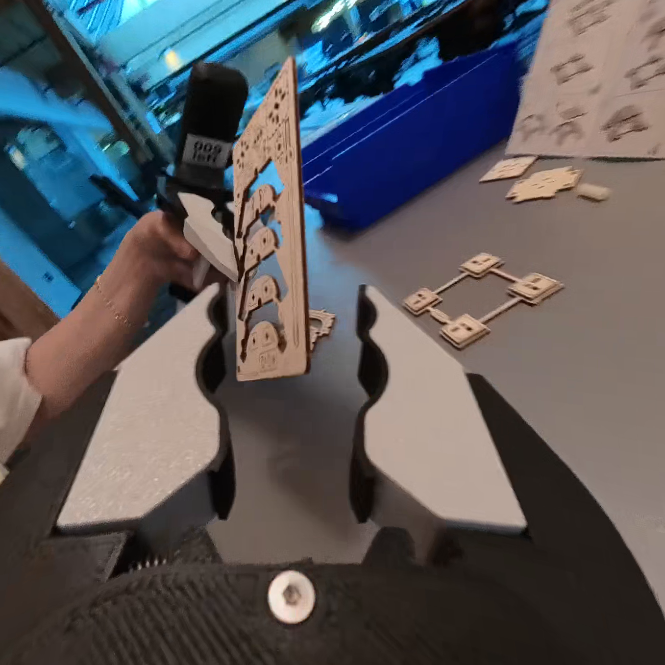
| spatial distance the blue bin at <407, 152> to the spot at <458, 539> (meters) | 0.52 |
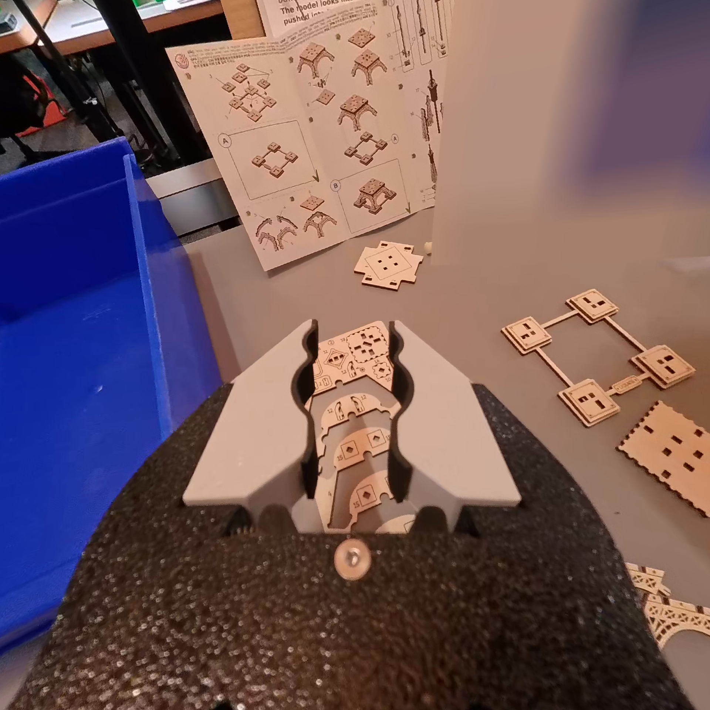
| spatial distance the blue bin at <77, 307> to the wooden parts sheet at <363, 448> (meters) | 0.31 |
